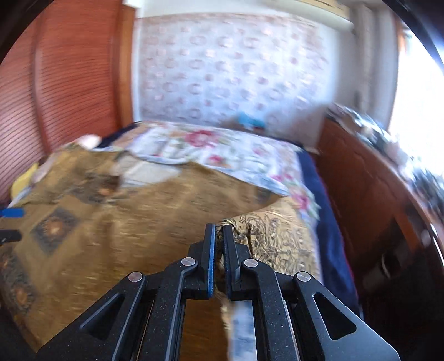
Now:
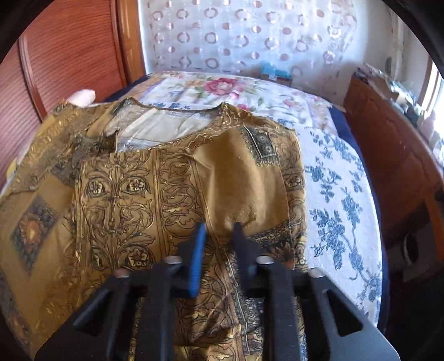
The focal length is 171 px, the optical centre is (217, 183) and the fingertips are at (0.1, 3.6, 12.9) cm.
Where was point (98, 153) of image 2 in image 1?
[108, 186]
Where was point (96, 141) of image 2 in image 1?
[106, 178]
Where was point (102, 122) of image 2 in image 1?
[107, 165]
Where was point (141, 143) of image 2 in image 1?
[136, 183]
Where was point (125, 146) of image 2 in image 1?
[126, 184]
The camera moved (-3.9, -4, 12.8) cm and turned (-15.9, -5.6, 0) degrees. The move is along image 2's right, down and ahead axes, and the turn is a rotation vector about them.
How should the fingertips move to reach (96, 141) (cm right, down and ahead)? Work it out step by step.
Match in image 1: (106, 178)
Lens distortion: large, but it has little effect on this depth
With the camera's turn undone = (106, 178) rotated by (15.9, 5.6, 0) degrees = (124, 131)
Disparity in x = 124 − 96 = 28 px
Pixels from centre = 124 − 217 = -93 px
Depth = (focal length × move right − pixels from centre × move ahead) ÷ disparity = (171 × (-3.9) − (-93) × 12.8) ÷ 28 = (-666.9 − (-1190.4)) ÷ 28 = 523.5 ÷ 28 = 18.7 cm
Right of the camera ≈ -16.6 cm
Down from the camera ≈ -5.9 cm
Offset = (right, down, depth) − fingertips = (-16.6, -5.9, 18.7) − (0.1, 3.6, 12.9) = (-16.7, -9.5, 5.8) cm
Between the fingers? no
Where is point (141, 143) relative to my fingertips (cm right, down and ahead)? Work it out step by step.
Match in image 1: (136, 183)
Lens distortion: too large to triangulate
Depth ≈ 19.4 cm
Right of the camera ≈ -9.5 cm
Down from the camera ≈ -5.0 cm
Offset = (right, down, depth) − fingertips = (-9.5, -5.0, 19.4) − (0.1, 3.6, 12.9) = (-9.6, -8.6, 6.5) cm
Between the fingers? no
